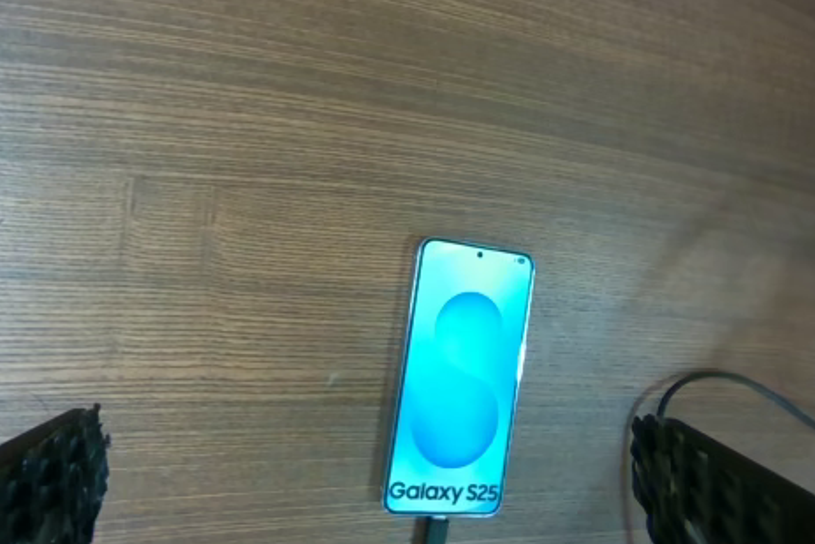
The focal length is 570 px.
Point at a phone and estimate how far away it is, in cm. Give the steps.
Location: (472, 289)
Edges: (442, 514), (478, 247)
Size in the image = √((478 - 442)² + (514 - 247)²) = 269 px
Real size ≈ 14.4 cm
Depth = focal length × real size / size in the image = 570 × 14.4 / 269 = 30.5 cm
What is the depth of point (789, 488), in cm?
6.8
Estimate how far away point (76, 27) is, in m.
0.256
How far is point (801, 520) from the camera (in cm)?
6.2
